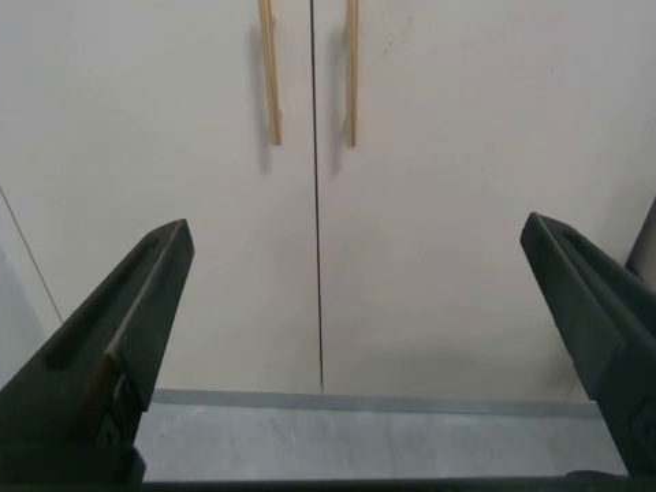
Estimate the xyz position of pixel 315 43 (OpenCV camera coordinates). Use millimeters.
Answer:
(-14, -203, 446)

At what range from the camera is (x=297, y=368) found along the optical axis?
28.29 inches

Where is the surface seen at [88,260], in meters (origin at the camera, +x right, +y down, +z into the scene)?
(-0.331, 0.020, 0.608)

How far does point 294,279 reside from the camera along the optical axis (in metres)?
0.615

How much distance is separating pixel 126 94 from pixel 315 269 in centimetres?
30.7

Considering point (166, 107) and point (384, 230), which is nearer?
point (166, 107)

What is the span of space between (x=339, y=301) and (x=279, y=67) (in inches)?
12.67

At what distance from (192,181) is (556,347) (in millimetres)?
576

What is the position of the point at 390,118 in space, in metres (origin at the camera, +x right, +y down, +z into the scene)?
(0.067, -0.139, 0.487)

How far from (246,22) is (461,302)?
1.456 feet

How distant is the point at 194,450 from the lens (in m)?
0.781

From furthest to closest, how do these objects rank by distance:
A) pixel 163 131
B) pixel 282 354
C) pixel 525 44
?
pixel 282 354 → pixel 163 131 → pixel 525 44

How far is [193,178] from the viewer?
0.535 m

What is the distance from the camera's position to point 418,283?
61.1cm

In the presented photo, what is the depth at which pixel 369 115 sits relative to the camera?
1.593ft

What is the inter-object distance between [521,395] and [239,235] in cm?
53.0

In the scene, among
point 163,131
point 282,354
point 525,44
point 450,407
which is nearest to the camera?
point 525,44

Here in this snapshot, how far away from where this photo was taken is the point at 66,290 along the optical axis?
2.096ft

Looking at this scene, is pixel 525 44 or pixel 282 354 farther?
pixel 282 354

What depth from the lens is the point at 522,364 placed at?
0.692 m

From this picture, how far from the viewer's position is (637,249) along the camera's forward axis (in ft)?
1.885

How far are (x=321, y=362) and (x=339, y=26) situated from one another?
19.08 inches

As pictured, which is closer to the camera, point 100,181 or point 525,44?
point 525,44
